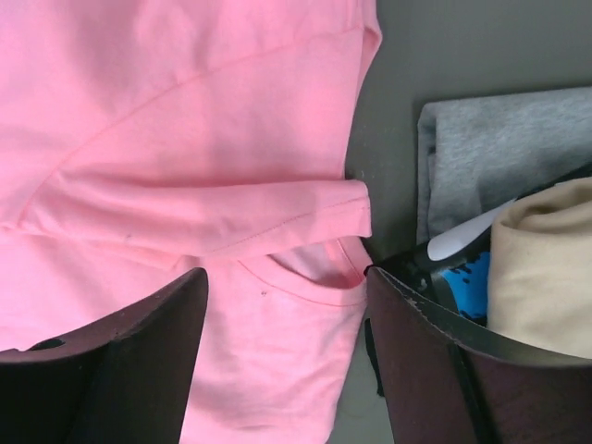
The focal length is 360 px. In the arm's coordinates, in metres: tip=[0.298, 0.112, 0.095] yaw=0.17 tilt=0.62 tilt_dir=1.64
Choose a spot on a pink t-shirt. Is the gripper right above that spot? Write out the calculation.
Pink t-shirt: at (184, 139)
Spot straight below the gripper: (280, 230)
Error right in the picture ≈ -0.054 m
Error up in the picture ≈ 0.051 m
Picture right, in the arm's axes = (cos(yaw), sin(yaw)) = (cos(0.17), sin(0.17)) = (0.986, 0.169)
Picture up, in the arm's axes = (-sin(yaw), cos(yaw)) = (-0.169, 0.986)
Move = error right · picture right + error up · picture up = -0.054 · (0.986, 0.169) + 0.051 · (-0.169, 0.986) = (-0.062, 0.041) m
New position = tip + move = (0.298, 0.112) + (-0.062, 0.041) = (0.236, 0.153) m
Distance to move = √((-0.062)² + 0.041²) = 0.074 m
Lined up (within 0.02 m)? 0.074 ≥ 0.02, so no
